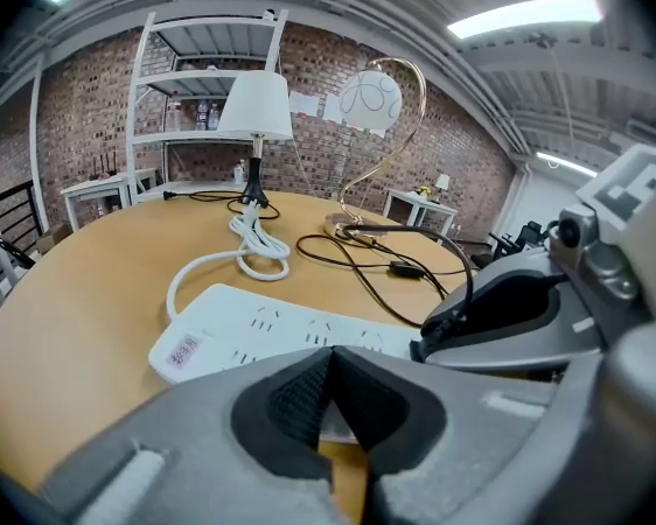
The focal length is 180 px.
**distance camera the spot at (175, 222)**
Approximately 309 mm.

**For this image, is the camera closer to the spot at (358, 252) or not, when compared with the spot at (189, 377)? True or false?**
False.

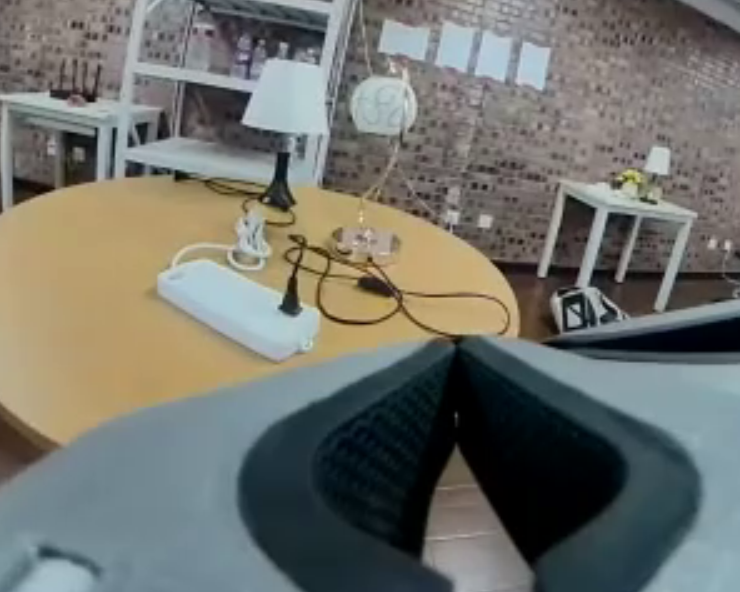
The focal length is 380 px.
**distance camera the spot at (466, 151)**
Approximately 2263 mm.

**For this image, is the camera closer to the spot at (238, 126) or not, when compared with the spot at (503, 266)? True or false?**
True.

